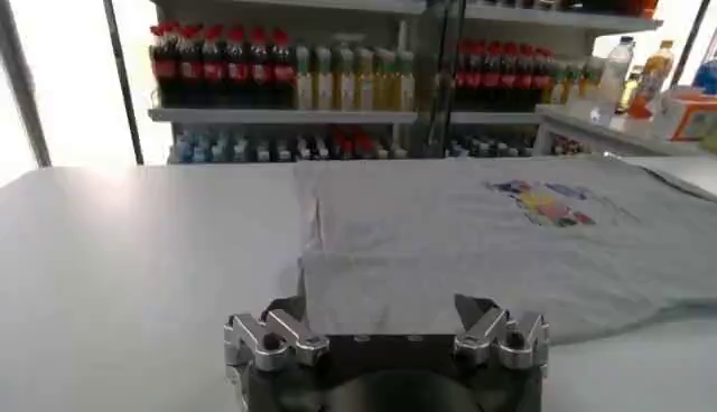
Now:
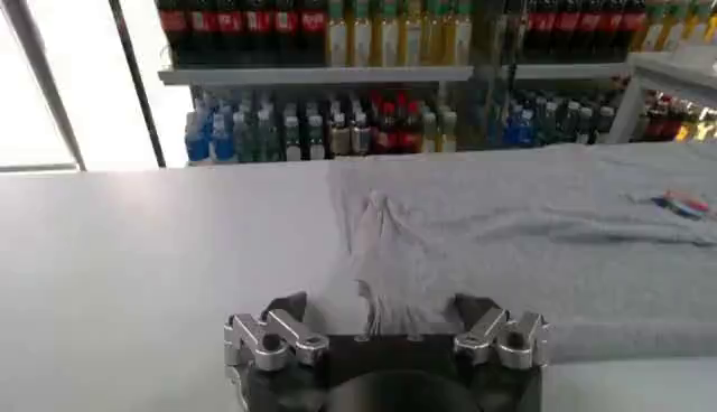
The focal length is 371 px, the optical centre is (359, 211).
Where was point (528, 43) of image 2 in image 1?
[460, 95]
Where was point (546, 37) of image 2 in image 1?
[474, 91]
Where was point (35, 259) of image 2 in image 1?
[100, 207]
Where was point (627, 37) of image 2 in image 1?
[539, 94]
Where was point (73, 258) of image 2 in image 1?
[124, 207]
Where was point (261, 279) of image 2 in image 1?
[248, 216]
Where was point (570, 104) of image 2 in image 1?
[499, 145]
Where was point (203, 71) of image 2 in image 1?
[188, 109]
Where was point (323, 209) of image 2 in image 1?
[287, 187]
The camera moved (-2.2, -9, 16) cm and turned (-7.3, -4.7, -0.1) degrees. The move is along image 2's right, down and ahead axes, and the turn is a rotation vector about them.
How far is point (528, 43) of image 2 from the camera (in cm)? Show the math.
In image 1: (460, 95)
Lens distortion: small
Corrected for the turn = (460, 95) rotated by (7.3, 4.7, 0.1) degrees = (500, 37)
Shift in x = 500 - 528 = -28 px
Pixels from centre = 500 - 359 = 141 px
Depth = (focal length × move right - pixels from centre × move ahead) / shift = (371 × (-2.2) - 141 × 16) / (-28) = (-816.2 - 2256) / (-28) = -3072.2 / (-28) = 109.7 cm
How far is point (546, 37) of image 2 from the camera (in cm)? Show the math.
In image 1: (474, 91)
Lens distortion: small
Corrected for the turn = (474, 91) rotated by (7.3, 4.7, 0.1) degrees = (516, 32)
Shift in x = 516 - 546 = -30 px
Pixels from centre = 516 - 359 = 157 px
Depth = (focal length × move right - pixels from centre × move ahead) / shift = (371 × (-2.2) - 157 × 16) / (-30) = (-816.2 - 2512) / (-30) = -3328.2 / (-30) = 110.9 cm
